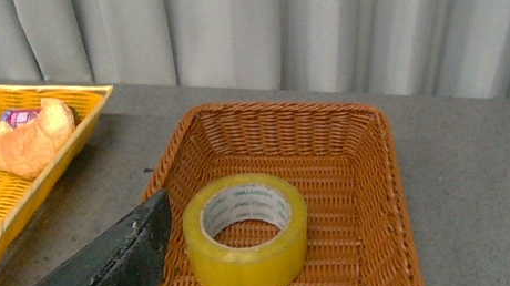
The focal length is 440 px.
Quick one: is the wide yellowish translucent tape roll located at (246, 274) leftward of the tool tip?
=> yes
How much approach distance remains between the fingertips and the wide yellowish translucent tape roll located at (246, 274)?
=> 6.4 inches along the approach axis.
